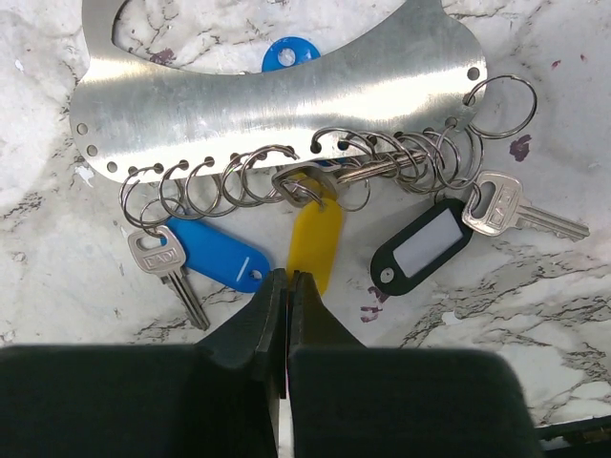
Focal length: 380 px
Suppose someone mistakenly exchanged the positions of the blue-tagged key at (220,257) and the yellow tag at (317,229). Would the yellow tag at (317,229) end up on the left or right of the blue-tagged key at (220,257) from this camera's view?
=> left
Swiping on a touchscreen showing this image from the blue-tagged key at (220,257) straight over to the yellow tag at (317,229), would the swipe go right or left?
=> right
